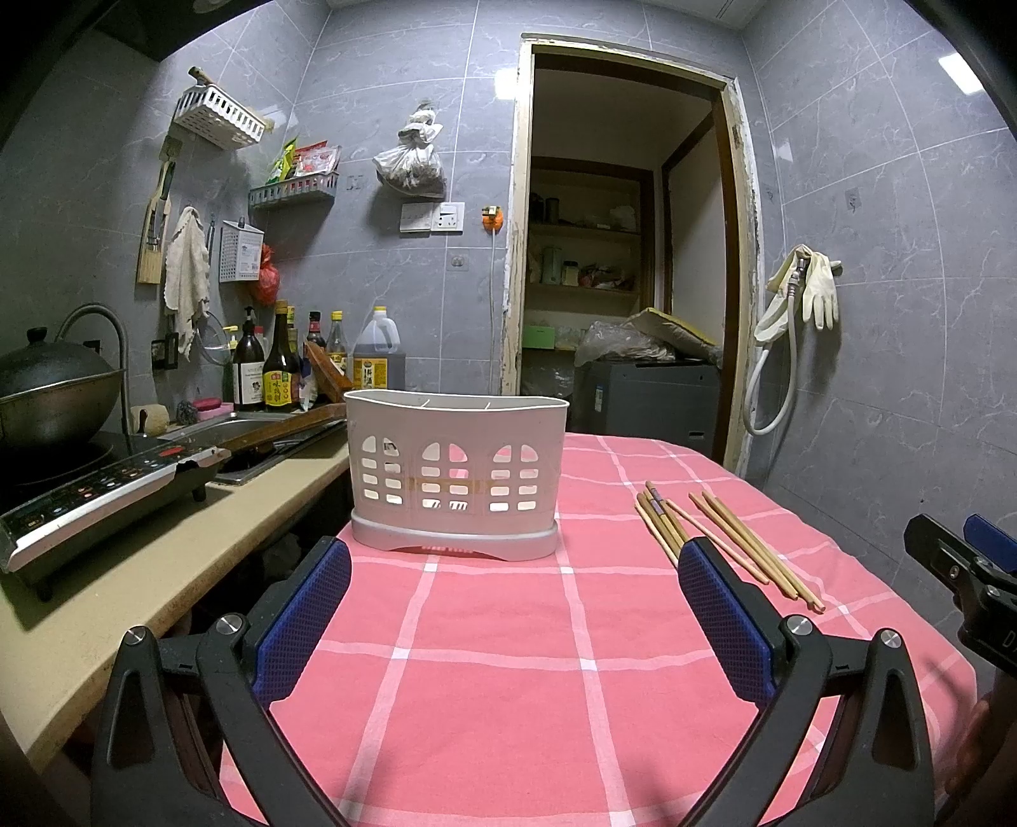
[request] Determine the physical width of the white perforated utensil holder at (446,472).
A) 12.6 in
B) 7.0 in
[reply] B
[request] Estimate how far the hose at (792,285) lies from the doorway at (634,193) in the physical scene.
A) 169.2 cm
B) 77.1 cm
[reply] A
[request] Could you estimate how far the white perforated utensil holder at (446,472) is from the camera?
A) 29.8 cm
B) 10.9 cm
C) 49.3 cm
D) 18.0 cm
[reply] A
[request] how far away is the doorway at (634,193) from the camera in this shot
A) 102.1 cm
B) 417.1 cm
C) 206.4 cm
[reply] C
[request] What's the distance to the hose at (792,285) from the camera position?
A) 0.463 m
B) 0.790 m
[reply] B
